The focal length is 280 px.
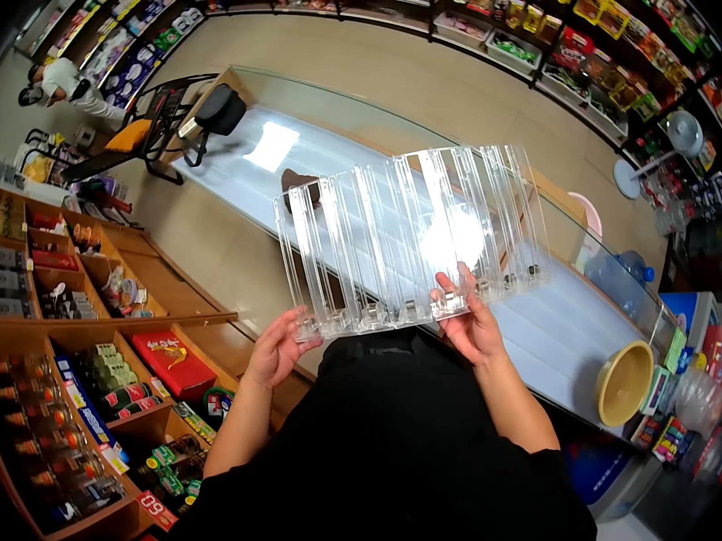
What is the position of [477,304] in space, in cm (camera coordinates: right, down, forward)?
(18.2, 5.3, 40.3)

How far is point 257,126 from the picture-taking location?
0.935 m

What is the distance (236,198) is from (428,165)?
2.027ft

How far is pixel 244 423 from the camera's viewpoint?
40.6 centimetres

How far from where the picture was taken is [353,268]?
474mm

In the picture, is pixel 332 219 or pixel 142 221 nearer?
pixel 332 219

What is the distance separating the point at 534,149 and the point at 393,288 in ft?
6.128

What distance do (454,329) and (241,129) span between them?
3.430 feet

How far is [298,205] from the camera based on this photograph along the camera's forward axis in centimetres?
48.9

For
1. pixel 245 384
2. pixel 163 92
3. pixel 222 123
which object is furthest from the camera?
pixel 163 92

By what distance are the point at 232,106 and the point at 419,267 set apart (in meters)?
0.723

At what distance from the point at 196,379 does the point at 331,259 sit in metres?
0.860

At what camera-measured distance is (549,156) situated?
1.540 meters

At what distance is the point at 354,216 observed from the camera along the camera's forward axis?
0.466 meters

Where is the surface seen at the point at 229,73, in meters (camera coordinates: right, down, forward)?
(-0.524, -0.779, 0.796)

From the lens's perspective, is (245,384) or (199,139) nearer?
(245,384)

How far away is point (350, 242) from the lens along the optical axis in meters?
0.471

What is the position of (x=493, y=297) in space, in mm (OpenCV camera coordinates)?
(223, 46, 429)

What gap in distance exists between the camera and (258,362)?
0.438 metres

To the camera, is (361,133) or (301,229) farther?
(361,133)

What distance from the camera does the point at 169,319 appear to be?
1.074 m

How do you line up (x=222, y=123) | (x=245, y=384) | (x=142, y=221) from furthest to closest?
(x=142, y=221)
(x=222, y=123)
(x=245, y=384)

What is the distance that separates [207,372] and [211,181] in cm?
75.9
